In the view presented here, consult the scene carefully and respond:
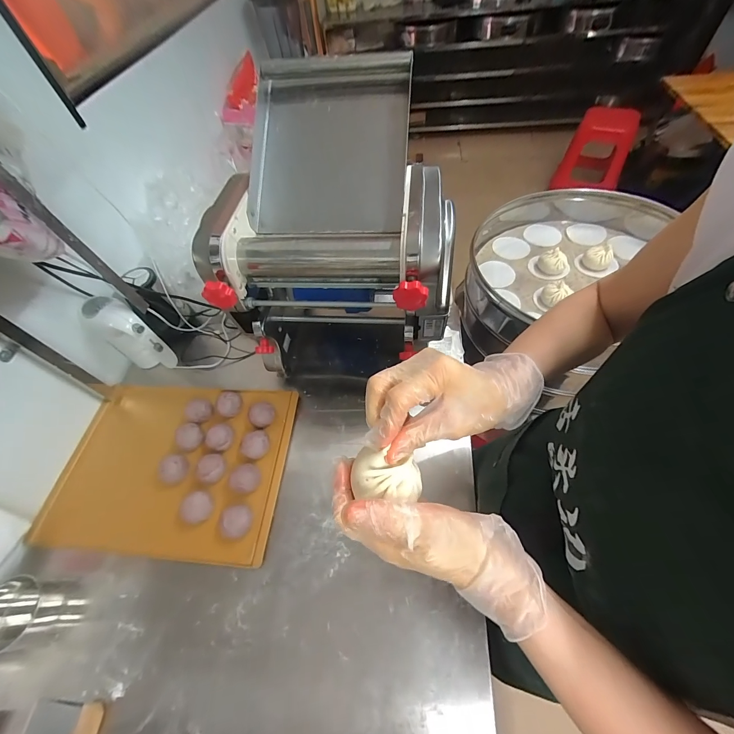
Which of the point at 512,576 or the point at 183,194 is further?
the point at 183,194

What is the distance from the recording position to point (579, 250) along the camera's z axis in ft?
2.809

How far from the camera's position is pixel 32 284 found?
60.4 centimetres

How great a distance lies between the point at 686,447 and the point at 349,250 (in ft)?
1.362

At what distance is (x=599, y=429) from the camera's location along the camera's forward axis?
0.827ft

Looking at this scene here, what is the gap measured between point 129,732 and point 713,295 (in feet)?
2.641

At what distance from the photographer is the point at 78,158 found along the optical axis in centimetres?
74.8

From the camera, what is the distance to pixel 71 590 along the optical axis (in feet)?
1.846

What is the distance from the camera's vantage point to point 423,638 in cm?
47.6

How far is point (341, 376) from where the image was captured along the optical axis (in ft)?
2.830

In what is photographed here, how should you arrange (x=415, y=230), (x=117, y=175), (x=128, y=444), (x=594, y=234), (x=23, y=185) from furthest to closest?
(x=594, y=234) > (x=117, y=175) > (x=128, y=444) > (x=23, y=185) > (x=415, y=230)

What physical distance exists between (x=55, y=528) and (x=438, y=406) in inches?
28.78

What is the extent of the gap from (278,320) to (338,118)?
385mm

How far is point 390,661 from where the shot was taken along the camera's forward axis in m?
0.466

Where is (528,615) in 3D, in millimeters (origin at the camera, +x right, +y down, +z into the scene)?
(100, 154, 203)

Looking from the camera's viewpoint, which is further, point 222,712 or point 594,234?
point 594,234

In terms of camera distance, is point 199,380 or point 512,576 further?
point 199,380

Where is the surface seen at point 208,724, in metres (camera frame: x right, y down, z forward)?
(-0.215, 0.484, 0.442)

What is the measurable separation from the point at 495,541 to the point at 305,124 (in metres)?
0.704

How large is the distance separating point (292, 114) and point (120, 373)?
66.7 centimetres

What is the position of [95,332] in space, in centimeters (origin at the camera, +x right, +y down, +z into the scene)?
(-55.2, -7.0, 66.4)

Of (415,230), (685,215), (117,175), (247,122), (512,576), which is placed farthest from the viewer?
(247,122)

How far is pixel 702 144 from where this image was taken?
174.9cm
